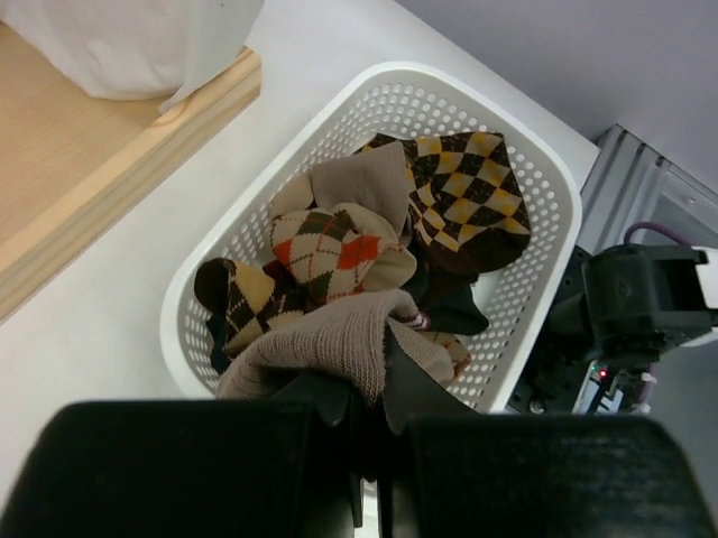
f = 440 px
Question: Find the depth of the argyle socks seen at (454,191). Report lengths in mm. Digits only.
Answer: 444

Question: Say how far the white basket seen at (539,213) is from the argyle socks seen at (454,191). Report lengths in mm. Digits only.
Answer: 85

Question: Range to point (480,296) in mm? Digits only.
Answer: 430

